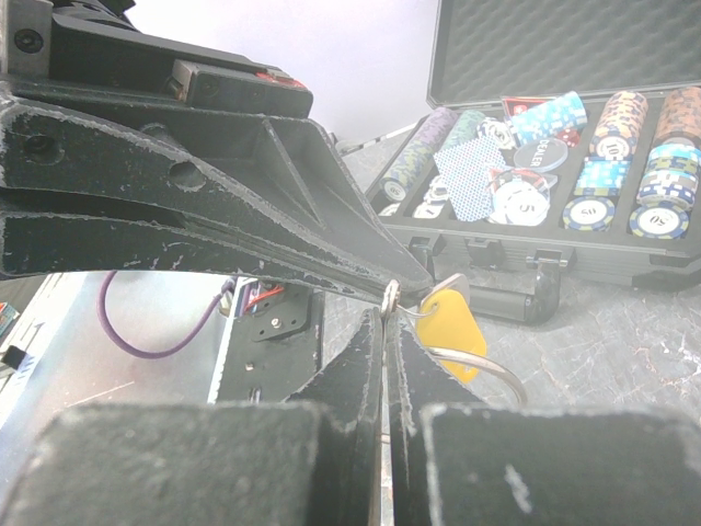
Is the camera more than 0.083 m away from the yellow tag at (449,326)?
yes
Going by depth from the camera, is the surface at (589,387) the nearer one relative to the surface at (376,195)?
yes
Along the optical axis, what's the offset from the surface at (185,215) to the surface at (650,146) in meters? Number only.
0.244
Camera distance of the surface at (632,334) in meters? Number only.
0.343
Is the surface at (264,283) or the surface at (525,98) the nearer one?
surface at (525,98)
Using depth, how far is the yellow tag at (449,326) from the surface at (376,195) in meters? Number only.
0.368
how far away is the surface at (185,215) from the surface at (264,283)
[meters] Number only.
0.433
